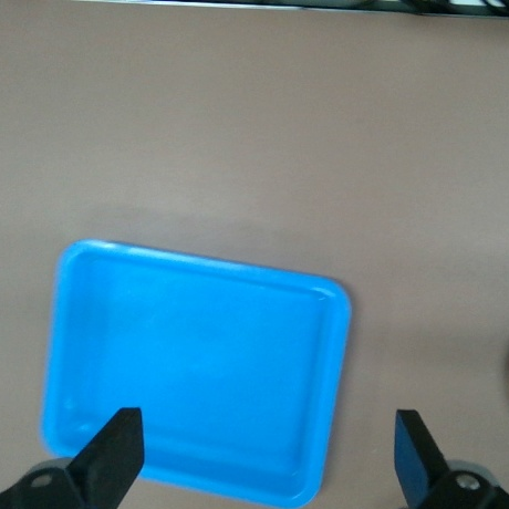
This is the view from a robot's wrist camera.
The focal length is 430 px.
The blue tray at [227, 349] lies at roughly 50 centimetres from the camera.
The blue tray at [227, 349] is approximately 33 centimetres in width.
